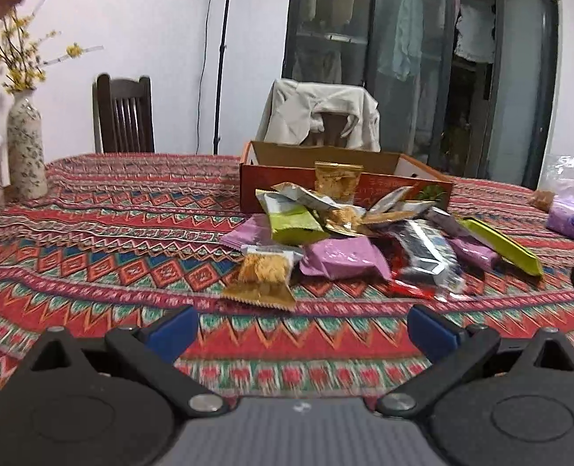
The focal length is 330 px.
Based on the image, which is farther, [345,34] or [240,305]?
[345,34]

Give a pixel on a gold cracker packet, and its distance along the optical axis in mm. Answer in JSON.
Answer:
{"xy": [261, 276], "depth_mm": 266}

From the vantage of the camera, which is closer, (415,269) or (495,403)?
(495,403)

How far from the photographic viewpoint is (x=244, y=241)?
0.352 meters

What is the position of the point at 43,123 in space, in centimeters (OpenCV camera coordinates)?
(-57.6, -24.9, 58.4)

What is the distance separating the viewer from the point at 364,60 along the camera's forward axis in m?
2.006

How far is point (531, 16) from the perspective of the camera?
5.573ft

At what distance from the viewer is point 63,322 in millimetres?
211

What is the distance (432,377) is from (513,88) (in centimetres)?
284.7

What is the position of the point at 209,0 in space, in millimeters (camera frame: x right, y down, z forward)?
(-469, -1345, 1526)

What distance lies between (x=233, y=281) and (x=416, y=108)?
2.611 m

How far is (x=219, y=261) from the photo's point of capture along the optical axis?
1.075 feet

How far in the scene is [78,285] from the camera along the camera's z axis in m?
0.258

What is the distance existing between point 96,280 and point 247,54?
6.089 ft

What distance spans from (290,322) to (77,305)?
0.181 meters

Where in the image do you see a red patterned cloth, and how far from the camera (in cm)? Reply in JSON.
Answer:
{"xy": [129, 241], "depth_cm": 34.7}

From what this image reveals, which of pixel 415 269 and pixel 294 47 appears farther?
pixel 294 47

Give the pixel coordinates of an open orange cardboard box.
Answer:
(285, 177)

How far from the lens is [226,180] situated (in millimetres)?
597

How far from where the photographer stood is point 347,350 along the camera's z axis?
8.82 inches
